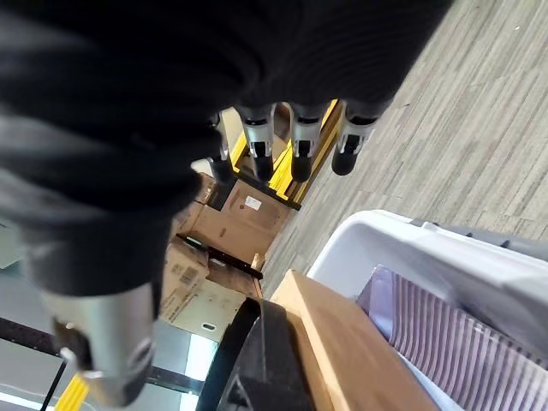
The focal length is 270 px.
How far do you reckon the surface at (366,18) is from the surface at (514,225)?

About 821 millimetres.

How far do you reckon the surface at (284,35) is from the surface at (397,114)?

About 1409 millimetres.

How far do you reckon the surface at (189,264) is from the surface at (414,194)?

About 1090 millimetres.

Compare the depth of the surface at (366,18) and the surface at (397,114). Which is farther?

The surface at (397,114).

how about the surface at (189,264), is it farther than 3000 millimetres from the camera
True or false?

False.

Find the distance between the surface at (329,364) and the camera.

About 145 millimetres.

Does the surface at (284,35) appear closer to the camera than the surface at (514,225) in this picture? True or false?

True.

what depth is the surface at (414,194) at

About 939 millimetres.

